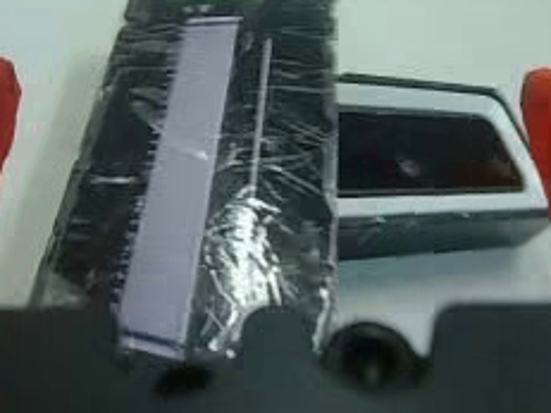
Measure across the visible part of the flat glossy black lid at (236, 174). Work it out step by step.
Real size ≈ 5.4 cm
Endpoints: (77, 163), (331, 181)
Apparent size = √((331 - 77)² + (181 - 163)²) = 255 px
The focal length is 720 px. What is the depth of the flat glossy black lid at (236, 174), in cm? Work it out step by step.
Depth = focal length × real size / apparent size = 720 × 5.4 / 255 = 15.2 cm
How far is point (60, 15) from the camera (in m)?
0.211
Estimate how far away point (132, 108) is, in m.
0.162
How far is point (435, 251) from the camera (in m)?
0.225
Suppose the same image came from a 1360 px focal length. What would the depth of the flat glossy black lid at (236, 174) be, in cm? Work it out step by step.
Depth = focal length × real size / apparent size = 1360 × 5.4 / 255 = 28.8 cm
